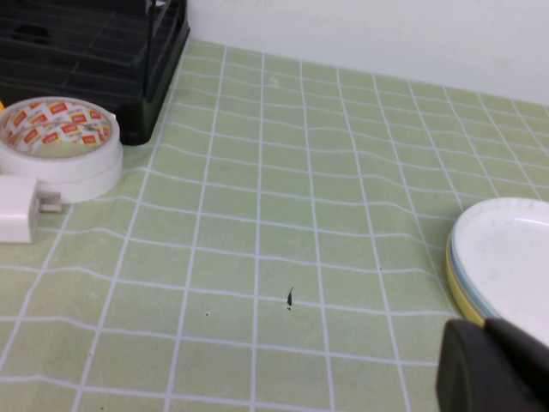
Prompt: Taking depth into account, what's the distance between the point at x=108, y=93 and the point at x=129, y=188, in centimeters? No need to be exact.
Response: Just about 10 centimeters.

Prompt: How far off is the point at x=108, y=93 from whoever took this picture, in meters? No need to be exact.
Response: 0.46 meters.

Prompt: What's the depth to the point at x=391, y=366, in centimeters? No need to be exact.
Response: I'd estimate 35 centimeters.

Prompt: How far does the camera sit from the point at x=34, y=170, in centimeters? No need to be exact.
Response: About 37 centimeters.

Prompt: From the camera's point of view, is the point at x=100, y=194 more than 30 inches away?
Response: nope

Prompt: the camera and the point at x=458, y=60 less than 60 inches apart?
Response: yep

